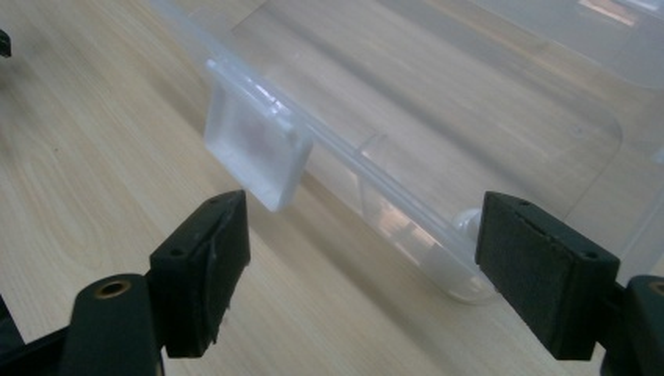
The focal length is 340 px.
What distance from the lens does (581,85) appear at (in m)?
0.252

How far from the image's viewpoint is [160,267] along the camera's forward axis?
0.216 feet

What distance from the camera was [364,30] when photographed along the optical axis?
0.969ft

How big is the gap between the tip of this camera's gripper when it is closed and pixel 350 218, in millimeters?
122

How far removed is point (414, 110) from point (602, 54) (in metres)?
0.152

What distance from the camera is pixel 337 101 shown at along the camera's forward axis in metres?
0.270

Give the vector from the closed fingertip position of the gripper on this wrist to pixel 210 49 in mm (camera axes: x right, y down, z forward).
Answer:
(-71, -77, 61)

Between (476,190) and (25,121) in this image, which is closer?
(476,190)

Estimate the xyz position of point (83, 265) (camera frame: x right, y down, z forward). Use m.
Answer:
(-0.178, 0.056, 0.243)

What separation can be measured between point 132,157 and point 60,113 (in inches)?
3.72

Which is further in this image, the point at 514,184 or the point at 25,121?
the point at 25,121

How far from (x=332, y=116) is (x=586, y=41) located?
0.683 feet

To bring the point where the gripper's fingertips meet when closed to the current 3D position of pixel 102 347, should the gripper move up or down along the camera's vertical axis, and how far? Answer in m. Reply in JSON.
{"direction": "down", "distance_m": 0.018}

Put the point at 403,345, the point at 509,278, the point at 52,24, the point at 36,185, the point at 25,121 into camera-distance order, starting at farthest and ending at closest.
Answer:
1. the point at 52,24
2. the point at 25,121
3. the point at 36,185
4. the point at 403,345
5. the point at 509,278

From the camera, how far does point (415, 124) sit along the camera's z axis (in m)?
0.255

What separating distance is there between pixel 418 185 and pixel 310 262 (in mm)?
91

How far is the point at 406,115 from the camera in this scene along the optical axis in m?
0.259

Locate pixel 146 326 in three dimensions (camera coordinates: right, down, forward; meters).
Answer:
(-0.030, 0.023, 0.055)

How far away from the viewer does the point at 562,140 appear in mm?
237

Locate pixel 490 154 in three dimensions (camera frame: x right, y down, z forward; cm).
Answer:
(11.2, -2.4, 23.9)

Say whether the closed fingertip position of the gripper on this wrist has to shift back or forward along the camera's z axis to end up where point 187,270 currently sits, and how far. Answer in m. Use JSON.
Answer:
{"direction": "back", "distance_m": 0.047}

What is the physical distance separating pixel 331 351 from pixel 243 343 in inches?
2.15

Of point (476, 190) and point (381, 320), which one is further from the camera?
point (476, 190)

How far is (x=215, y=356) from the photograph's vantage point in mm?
209

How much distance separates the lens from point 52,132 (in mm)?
294

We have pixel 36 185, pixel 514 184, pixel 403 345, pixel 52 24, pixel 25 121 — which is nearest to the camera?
pixel 403 345

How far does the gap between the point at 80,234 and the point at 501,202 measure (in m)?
0.286
